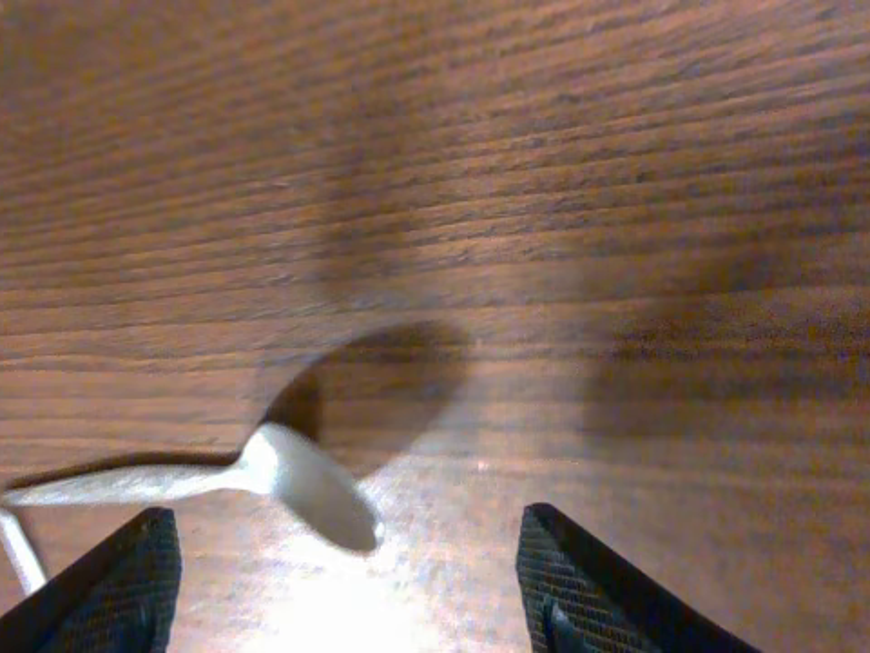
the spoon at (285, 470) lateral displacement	Left: 1.4 cm
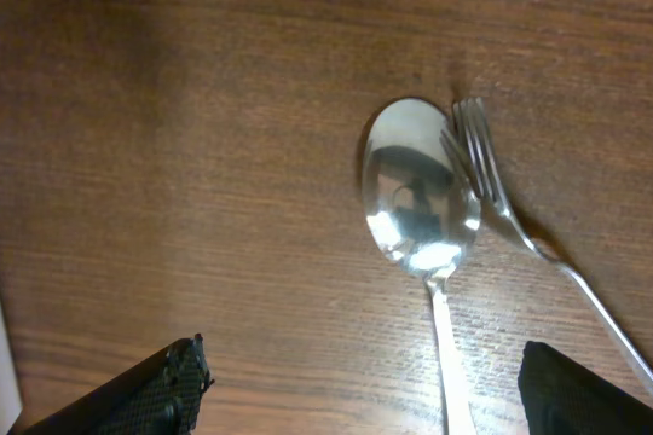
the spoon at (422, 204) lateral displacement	Right: 2.5 cm
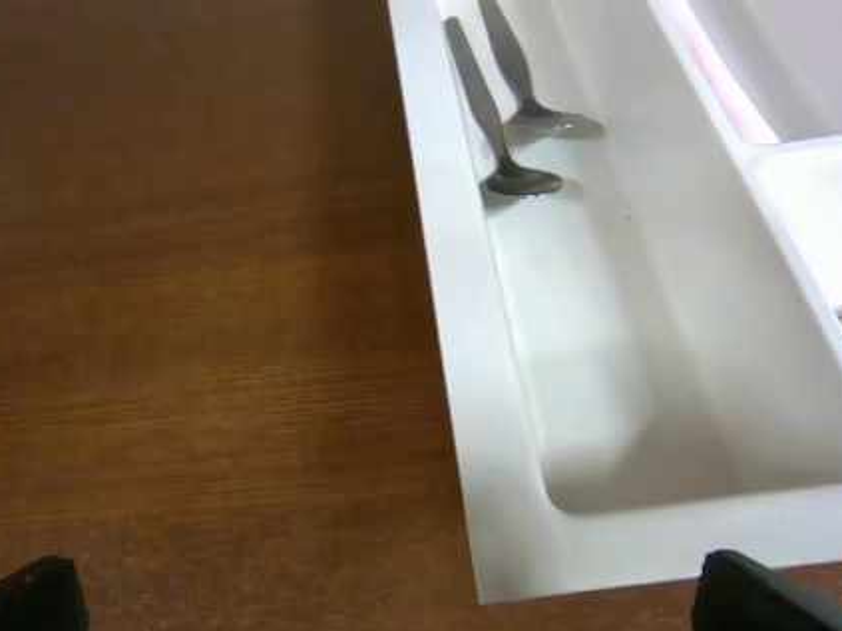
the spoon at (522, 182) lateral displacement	Right: 5.0 cm
